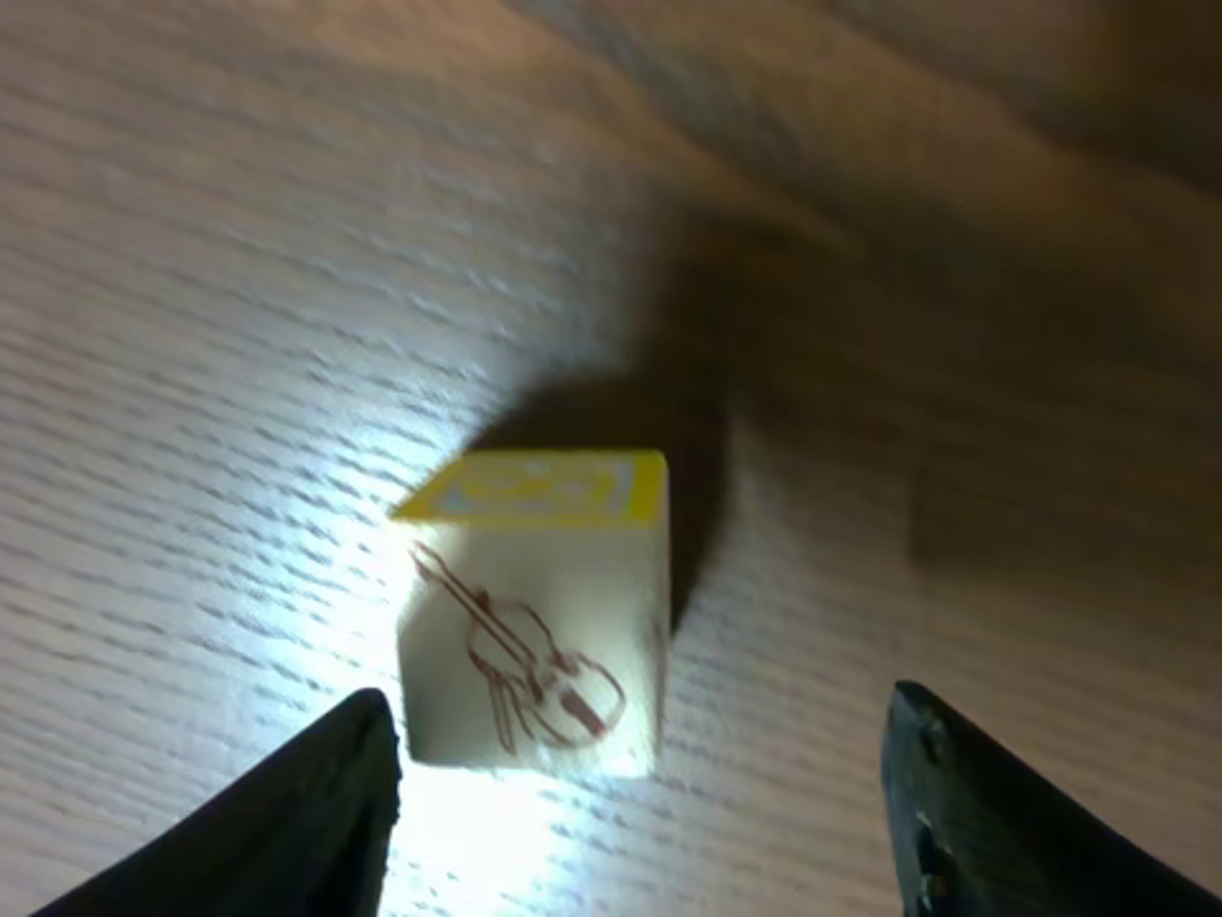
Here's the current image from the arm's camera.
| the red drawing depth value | 3 in. |
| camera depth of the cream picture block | 3 in. |
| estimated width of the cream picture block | 1 in. |
